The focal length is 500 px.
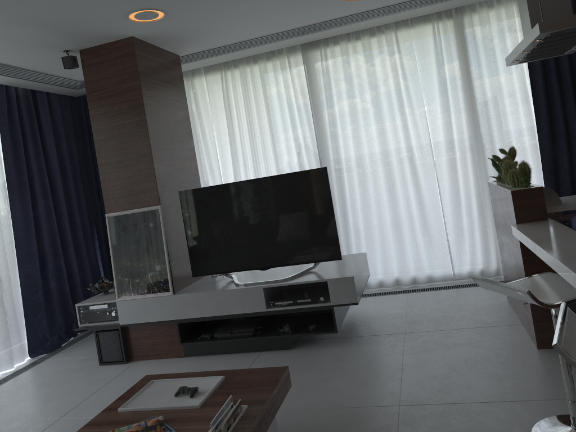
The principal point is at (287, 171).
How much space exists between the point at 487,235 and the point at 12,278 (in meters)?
4.41

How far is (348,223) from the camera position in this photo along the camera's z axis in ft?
16.5

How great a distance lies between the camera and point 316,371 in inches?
126

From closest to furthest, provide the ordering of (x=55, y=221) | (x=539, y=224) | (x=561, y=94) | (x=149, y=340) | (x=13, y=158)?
(x=539, y=224) < (x=149, y=340) < (x=561, y=94) < (x=13, y=158) < (x=55, y=221)

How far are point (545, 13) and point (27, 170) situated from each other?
182 inches

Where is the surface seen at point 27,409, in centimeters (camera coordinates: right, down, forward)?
(-176, 161, 336)

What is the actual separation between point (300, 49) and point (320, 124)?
0.81 meters

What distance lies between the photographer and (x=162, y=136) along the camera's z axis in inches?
162

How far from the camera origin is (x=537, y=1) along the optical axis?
317 centimetres

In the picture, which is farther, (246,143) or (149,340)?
(246,143)

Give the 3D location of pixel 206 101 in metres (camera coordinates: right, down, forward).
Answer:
(-0.89, -0.76, 5.38)

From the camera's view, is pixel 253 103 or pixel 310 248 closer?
pixel 310 248

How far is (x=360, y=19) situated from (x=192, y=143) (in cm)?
190

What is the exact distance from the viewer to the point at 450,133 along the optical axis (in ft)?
15.3

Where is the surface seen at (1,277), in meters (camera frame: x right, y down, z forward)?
(-2.55, 0.94, 4.42)

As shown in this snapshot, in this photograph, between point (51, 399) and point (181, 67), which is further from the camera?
point (181, 67)

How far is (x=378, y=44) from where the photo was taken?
4.86m

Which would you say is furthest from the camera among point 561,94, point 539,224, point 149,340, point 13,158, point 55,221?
point 55,221

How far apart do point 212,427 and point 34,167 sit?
3903mm

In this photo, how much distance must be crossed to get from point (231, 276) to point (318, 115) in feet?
6.21

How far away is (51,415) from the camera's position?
318cm

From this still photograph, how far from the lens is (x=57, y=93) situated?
5371mm

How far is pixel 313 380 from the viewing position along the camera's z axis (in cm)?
306
